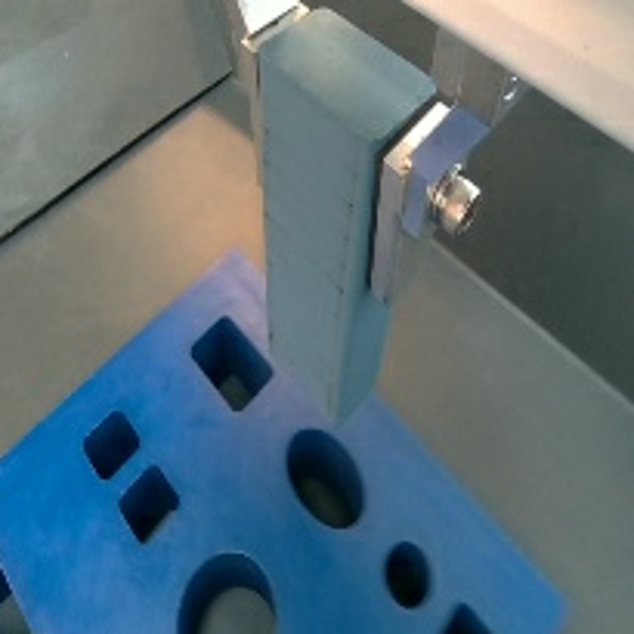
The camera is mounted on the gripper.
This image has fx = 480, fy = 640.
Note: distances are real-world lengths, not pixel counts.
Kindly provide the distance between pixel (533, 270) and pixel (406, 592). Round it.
19 cm
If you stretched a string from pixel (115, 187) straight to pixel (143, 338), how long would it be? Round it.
16 cm
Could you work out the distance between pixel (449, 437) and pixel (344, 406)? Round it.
15 cm
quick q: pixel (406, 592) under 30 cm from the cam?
yes
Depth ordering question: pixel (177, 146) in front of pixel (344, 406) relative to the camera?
no
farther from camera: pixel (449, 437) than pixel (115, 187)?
no
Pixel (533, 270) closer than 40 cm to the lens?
yes
